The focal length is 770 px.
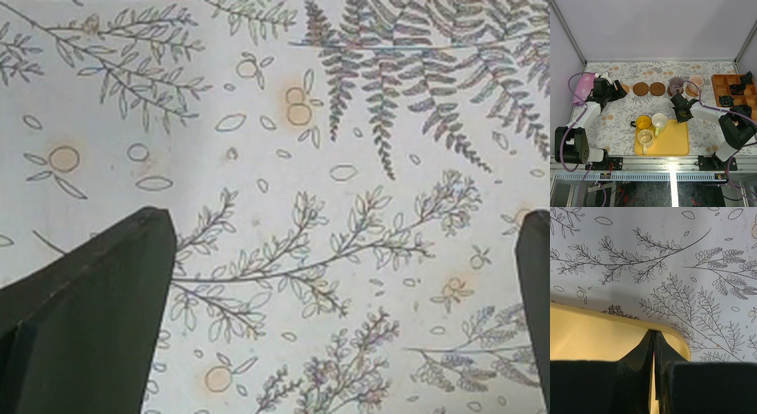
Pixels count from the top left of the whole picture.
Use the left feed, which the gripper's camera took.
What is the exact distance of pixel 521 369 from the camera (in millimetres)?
314

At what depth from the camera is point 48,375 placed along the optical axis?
97mm

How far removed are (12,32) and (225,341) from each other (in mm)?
120

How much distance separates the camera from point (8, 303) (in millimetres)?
103

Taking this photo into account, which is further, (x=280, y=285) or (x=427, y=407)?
(x=427, y=407)

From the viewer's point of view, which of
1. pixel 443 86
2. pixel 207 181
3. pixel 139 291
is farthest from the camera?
pixel 443 86

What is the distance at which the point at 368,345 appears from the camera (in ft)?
0.946

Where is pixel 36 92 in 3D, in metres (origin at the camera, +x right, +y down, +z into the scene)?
(-0.071, -0.035, 0.239)

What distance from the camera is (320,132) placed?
27.1 cm

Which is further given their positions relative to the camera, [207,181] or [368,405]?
[368,405]

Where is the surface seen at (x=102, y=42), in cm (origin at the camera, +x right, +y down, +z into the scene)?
(-5.3, -5.1, 24.3)

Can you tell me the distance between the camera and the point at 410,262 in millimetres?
290

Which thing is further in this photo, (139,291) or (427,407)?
(427,407)

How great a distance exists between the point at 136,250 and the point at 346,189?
6.13 inches

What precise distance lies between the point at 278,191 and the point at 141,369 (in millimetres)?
139

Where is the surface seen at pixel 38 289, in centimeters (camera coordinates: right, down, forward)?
(-3.1, 1.1, 10.7)

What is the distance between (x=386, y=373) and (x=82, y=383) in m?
0.199

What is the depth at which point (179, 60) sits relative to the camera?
9.91 inches

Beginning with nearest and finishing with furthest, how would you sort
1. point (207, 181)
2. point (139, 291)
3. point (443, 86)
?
point (139, 291) → point (207, 181) → point (443, 86)

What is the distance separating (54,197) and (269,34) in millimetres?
86

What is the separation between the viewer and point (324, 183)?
0.274 m

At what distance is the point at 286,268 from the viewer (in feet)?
0.897

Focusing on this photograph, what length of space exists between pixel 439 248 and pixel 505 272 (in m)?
0.033
